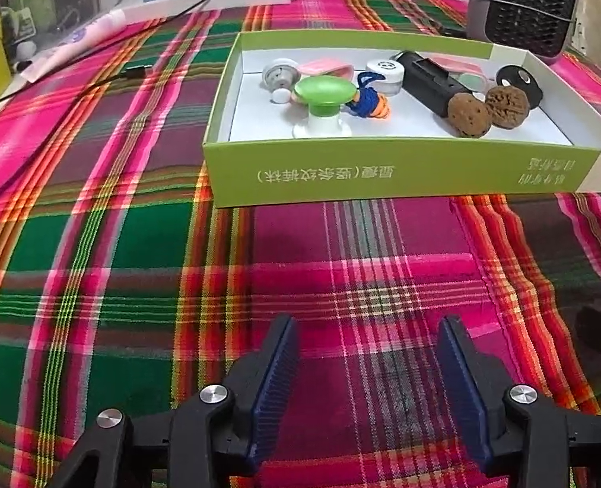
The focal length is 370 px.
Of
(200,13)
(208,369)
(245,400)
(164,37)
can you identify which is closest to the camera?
(245,400)

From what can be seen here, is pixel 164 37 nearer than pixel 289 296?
No

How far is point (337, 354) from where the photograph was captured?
0.124 metres

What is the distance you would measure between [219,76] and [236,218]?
15.0cm

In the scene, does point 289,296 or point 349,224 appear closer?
point 289,296

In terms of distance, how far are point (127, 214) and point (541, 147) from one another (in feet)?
0.675

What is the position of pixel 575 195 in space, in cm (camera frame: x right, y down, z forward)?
(15.9, -2.8, 16.8)

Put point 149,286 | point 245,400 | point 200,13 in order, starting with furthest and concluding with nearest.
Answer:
1. point 200,13
2. point 149,286
3. point 245,400

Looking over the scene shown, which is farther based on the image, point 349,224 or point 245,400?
point 349,224

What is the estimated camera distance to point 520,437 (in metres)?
0.060

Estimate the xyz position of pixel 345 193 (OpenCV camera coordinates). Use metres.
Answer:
(0.020, -0.023, 0.163)

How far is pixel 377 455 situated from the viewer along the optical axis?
0.331 ft

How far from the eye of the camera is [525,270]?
14.2cm

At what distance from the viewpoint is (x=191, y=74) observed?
0.260m

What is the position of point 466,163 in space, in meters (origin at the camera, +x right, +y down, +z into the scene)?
(0.074, -0.037, 0.149)

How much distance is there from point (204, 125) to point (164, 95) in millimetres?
62

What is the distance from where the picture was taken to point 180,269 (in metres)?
0.149

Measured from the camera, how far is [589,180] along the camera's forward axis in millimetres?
161

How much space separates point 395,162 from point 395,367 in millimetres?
84

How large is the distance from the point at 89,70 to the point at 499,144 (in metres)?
0.362

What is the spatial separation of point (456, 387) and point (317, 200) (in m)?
0.104

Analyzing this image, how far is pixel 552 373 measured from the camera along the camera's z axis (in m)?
0.110

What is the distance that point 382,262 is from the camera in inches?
5.81
